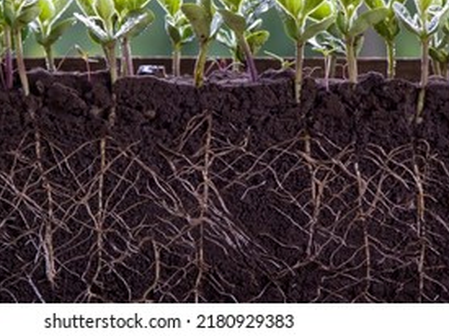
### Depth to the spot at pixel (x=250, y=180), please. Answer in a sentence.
In this image, the depth of the spot at pixel (x=250, y=180) is roughly 4ft.

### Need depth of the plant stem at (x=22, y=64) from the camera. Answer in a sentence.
The plant stem at (x=22, y=64) appears at a camera distance of 4ft.

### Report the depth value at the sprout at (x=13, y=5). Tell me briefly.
The camera is separated from the sprout at (x=13, y=5) by 4ft.

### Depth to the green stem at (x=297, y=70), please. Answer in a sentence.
In this image, the depth of the green stem at (x=297, y=70) is roughly 4ft.

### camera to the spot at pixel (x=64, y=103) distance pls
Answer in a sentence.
The spot at pixel (x=64, y=103) appears at a camera distance of 4ft.

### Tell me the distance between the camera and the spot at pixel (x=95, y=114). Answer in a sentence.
Seen from the camera, the spot at pixel (x=95, y=114) lies at a depth of 4ft.

